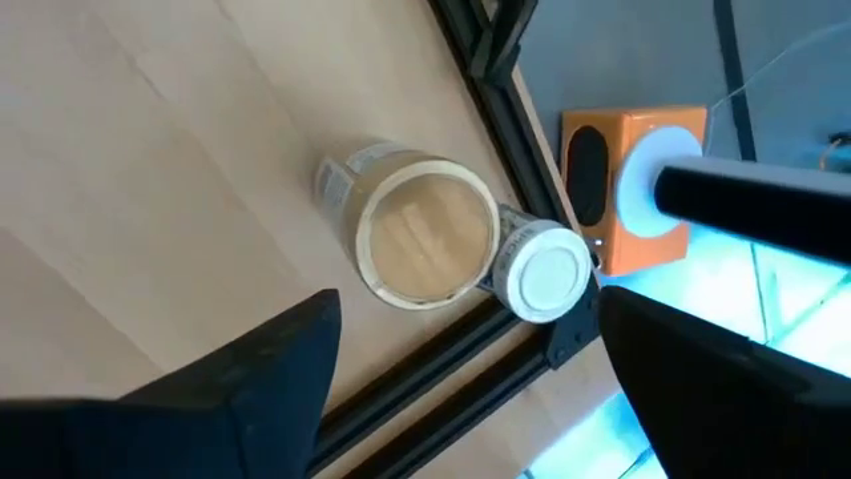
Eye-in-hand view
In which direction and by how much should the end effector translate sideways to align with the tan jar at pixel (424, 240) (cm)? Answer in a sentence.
The lateral shift required before the jaws line up with the tan jar at pixel (424, 240) is 1.1 cm to the left.
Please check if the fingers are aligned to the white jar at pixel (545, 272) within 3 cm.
no
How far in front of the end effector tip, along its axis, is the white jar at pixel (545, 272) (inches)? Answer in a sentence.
The forward distance from the fingertips along the gripper's axis to the white jar at pixel (545, 272) is 3.1 in.
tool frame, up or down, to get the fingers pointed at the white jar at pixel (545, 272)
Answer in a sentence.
In the end effector's frame, pointing straight at the white jar at pixel (545, 272) requires the gripper to move down.
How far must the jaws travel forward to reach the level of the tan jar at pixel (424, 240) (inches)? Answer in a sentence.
Projected onto the approach axis, the distance from the fingertips to the tan jar at pixel (424, 240) comes to 2.7 in.
